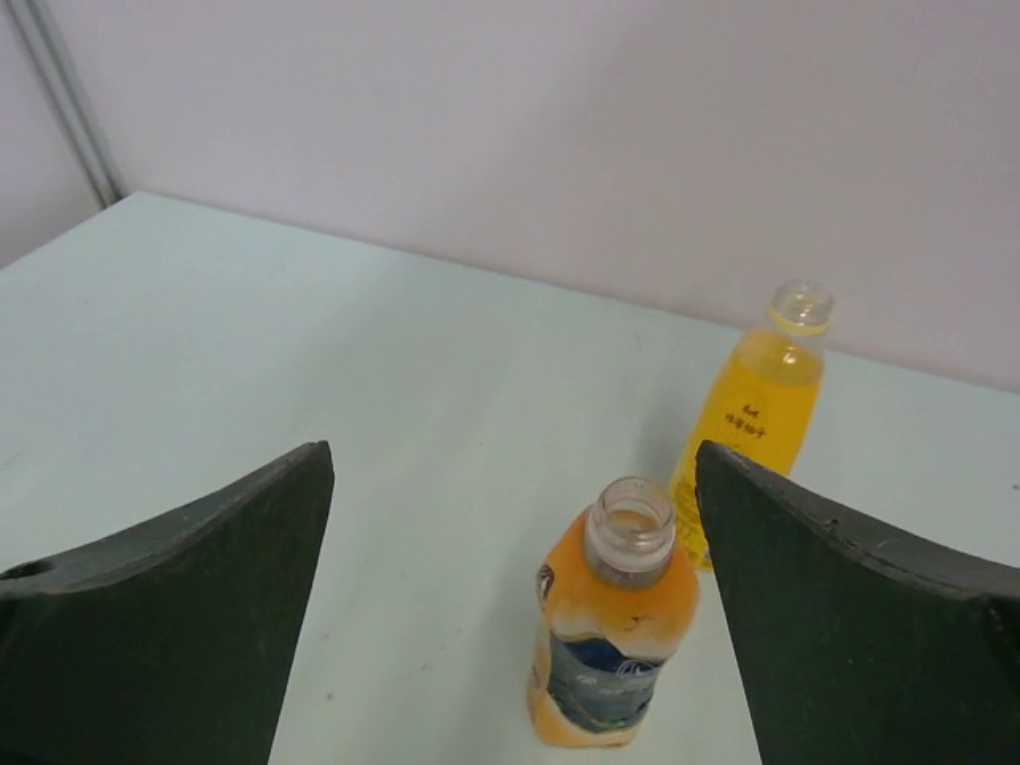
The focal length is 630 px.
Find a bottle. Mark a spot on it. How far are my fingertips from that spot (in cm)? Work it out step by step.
Where the fingertips would meet: at (511, 457), depth ≈ 14.9 cm
Bottle: at (617, 598), depth ≈ 23.2 cm
Ahead = object depth - fingertip depth = 23.2 - 14.9 = 8.3 cm
Right of the fingertips ≈ 3.9 cm
Down from the fingertips ≈ 6.2 cm
Total distance = √(ahead² + right² + down²) = √(8.3² + 3.9² + 6.2²) = 11.1 cm
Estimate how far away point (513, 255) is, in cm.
68.0
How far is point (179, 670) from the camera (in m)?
0.08
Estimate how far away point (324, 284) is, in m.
0.67
